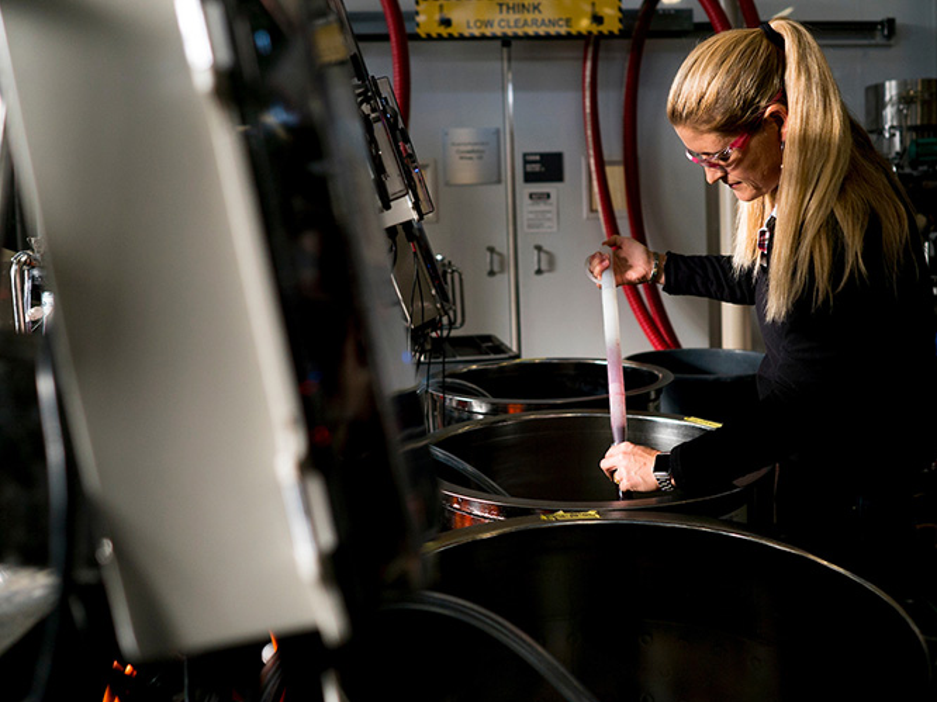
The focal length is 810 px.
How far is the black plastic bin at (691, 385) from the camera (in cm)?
192.7
